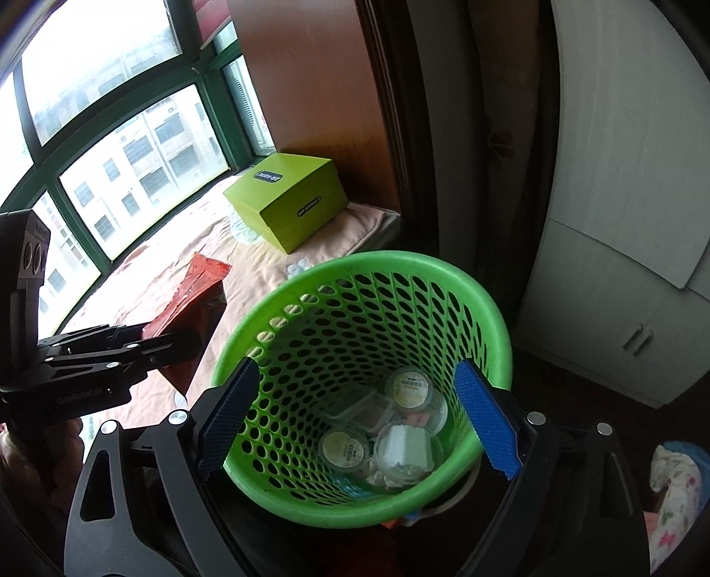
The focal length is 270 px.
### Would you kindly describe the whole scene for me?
A round green basket with holes in its sides holds several clear containers, and the gripper's two blue-padded jaws are on either side of it. Behind it, a yellow-green box rests on pale pink cloth beside large green-framed windows, and another gripper on the left holds a red packet. Pale cabinet doors stand on the right.

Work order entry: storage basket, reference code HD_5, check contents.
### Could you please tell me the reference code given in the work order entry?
The reference code is HD_5.

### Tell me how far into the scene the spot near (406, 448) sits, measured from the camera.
287 mm

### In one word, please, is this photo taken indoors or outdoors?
Indoors

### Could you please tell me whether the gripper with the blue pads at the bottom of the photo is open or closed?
The gripper with the blue pads is open.

